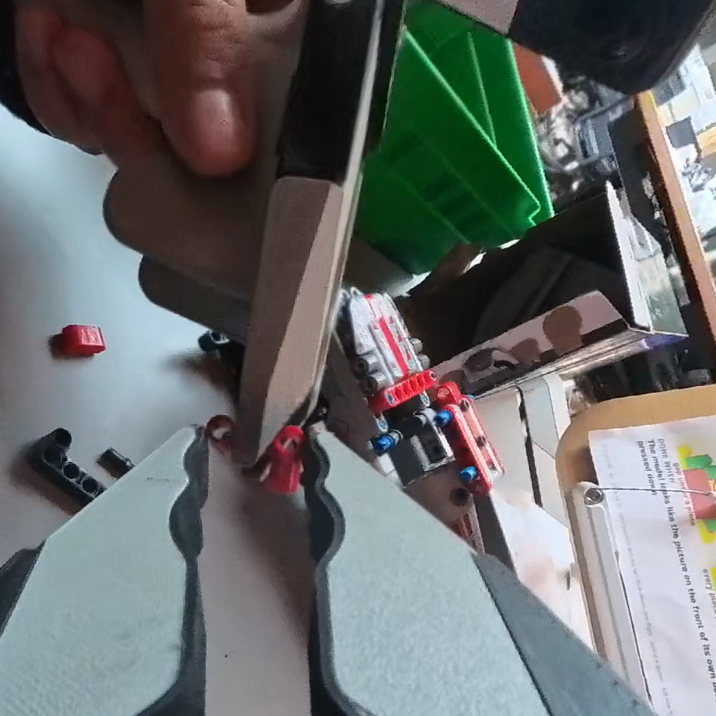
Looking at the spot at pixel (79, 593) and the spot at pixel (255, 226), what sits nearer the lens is the spot at pixel (79, 593).
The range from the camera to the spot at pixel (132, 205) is 15.3 centimeters.
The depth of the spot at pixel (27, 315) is 20.2 centimeters.
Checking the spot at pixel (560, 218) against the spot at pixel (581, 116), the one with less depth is the spot at pixel (560, 218).
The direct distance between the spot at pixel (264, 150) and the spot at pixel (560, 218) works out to 32.1 centimeters.
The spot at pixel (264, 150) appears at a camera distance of 15.8 centimeters.
